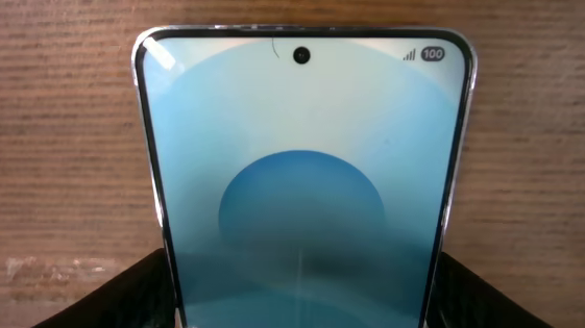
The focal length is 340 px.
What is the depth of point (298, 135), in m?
0.078
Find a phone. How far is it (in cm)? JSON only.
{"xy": [306, 118], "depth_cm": 7.7}
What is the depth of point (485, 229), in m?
0.096
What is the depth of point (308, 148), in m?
0.079
